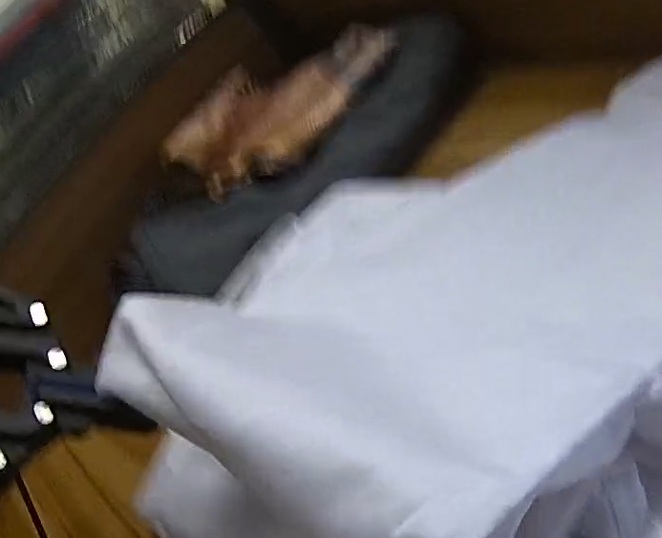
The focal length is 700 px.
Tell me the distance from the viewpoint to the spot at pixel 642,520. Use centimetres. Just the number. 19.9
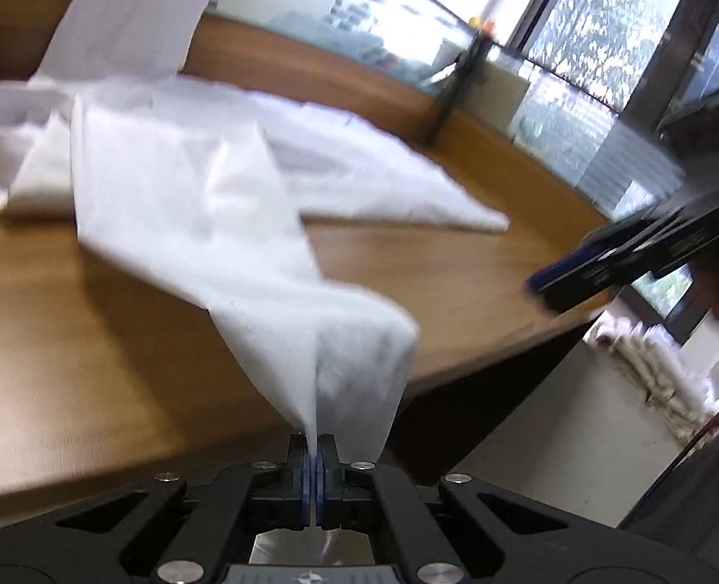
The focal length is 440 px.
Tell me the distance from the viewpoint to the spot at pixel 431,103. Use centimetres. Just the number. 96.0
